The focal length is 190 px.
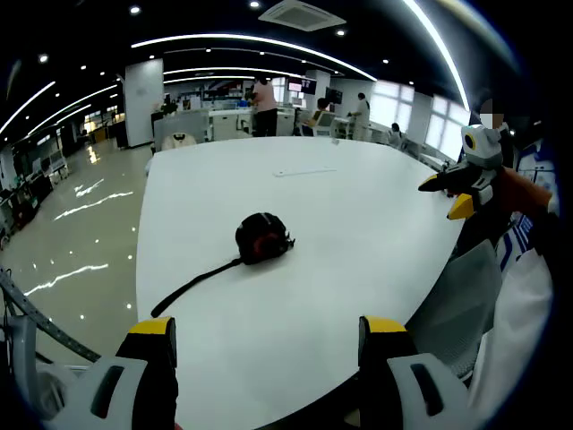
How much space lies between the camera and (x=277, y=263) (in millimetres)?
342

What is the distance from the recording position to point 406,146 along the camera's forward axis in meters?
4.117

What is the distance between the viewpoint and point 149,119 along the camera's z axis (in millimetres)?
3797

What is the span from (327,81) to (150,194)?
749.1 cm

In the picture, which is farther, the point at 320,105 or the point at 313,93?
the point at 313,93

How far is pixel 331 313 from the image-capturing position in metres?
0.269

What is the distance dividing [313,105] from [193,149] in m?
4.198

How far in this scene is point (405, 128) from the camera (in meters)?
4.178

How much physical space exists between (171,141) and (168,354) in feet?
5.499

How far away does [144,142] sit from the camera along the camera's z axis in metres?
4.040

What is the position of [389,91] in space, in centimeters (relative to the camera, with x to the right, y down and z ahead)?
(368.2, -433.3, 411.6)

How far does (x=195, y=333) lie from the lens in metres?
0.223

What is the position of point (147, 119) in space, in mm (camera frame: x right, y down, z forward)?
(-3548, -2958, 3749)

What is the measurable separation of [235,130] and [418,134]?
5017 mm

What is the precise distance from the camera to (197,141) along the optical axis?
4.857ft

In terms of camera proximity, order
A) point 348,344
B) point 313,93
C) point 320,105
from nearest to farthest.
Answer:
point 348,344 → point 320,105 → point 313,93

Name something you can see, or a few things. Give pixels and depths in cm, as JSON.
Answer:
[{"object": "tape measure", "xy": [263, 237], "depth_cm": 31.0}]

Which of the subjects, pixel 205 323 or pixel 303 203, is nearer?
pixel 205 323
